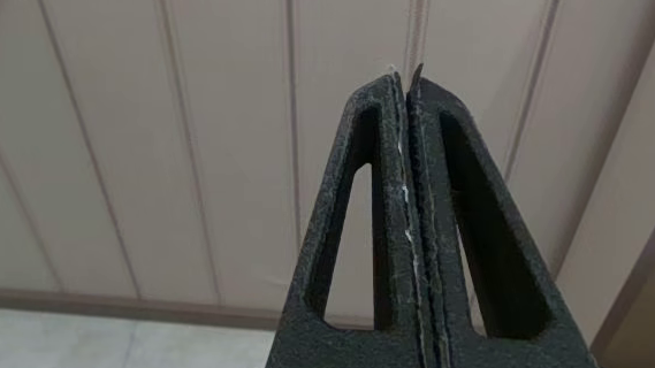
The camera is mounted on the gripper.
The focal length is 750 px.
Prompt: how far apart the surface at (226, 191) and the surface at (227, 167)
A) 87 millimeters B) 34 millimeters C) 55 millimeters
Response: C) 55 millimeters

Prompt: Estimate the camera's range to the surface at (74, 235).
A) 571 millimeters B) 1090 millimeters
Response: B) 1090 millimeters

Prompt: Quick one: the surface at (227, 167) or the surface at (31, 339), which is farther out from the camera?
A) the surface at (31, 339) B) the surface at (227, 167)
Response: A) the surface at (31, 339)

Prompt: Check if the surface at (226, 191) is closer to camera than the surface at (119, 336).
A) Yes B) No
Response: A) Yes

